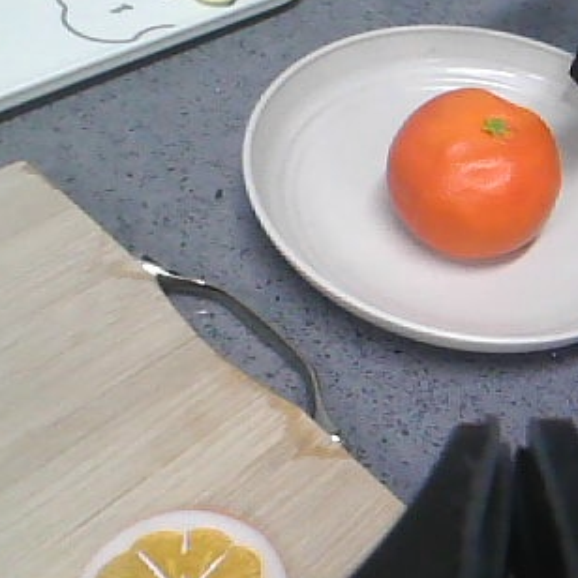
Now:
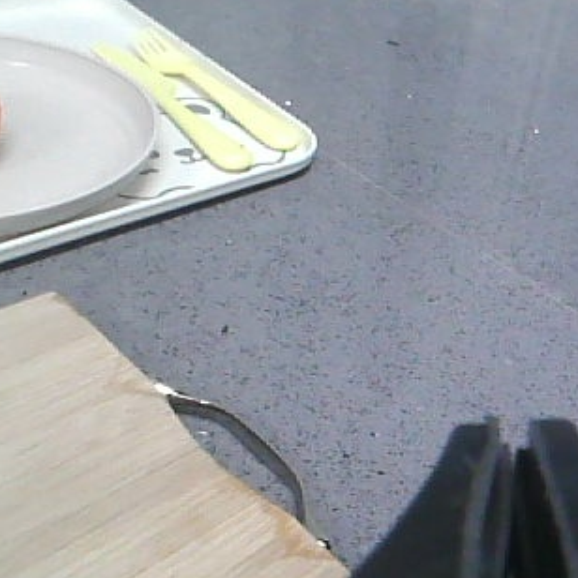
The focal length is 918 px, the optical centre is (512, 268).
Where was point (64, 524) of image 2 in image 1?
[54, 431]
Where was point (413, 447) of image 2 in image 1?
[431, 322]
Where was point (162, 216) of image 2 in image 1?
[141, 62]
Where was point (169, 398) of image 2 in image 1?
[160, 280]
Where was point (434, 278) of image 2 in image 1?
hidden
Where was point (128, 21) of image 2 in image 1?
out of view
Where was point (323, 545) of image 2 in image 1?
[338, 439]
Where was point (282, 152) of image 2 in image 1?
out of view
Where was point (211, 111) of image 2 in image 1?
out of view
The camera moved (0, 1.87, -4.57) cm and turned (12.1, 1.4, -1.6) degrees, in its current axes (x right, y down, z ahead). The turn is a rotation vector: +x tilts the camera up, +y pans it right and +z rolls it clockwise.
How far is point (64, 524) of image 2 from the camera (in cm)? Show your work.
In image 1: (54, 431)
Lens distortion: small
Corrected for the turn = (54, 431) rotated by (-12.1, -1.4, 1.6) degrees = (-12, 631)
Disparity in y = 631 - 524 = 107 px
Pixels from centre = 631 - 268 = 363 px
Depth = (focal length * move down - pixels from centre * move ahead) / disparity = (918 * 1.87 - 363 * (-4.57)) / 107 = (1716.66 - (-1658.91)) / 107 = 3375.57 / 107 = 31.5 cm
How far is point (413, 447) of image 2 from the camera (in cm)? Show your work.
In image 1: (431, 322)
Lens distortion: small
Corrected for the turn = (431, 322) rotated by (-12.1, -1.4, 1.6) degrees = (401, 520)
Disparity in y = 520 - 447 = 73 px
Pixels from centre = 520 - 268 = 252 px
Depth = (focal length * move down - pixels from centre * move ahead) / disparity = (918 * 1.87 - 252 * (-4.57)) / 73 = (1716.66 - (-1151.64)) / 73 = 2868.3 / 73 = 39.3 cm
